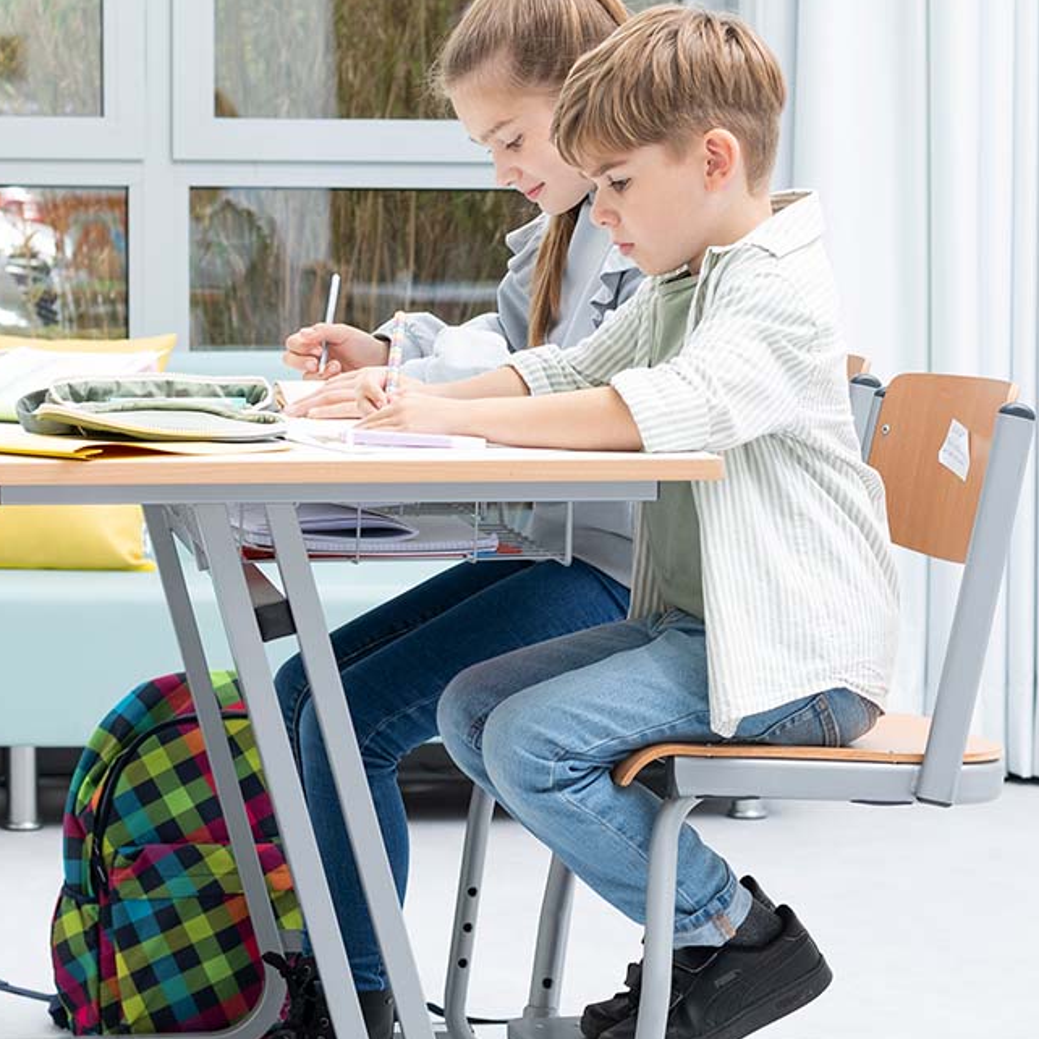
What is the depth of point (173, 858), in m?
4.49
